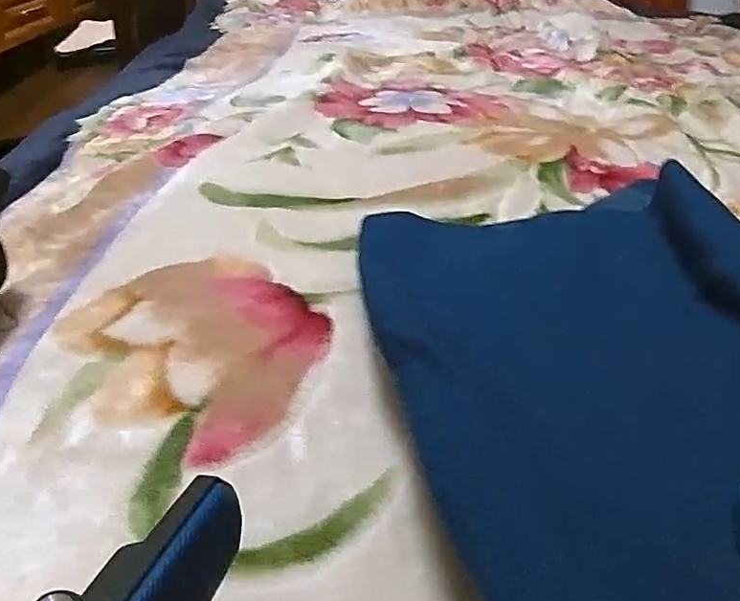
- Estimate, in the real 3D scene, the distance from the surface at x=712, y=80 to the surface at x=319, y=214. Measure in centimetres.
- 67.4 centimetres.
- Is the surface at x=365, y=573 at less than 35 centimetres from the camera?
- Yes.
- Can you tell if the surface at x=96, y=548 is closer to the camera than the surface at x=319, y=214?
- Yes.
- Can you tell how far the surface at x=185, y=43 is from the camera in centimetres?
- 96.8 centimetres.
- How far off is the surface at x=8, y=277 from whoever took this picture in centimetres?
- 33.9 centimetres.
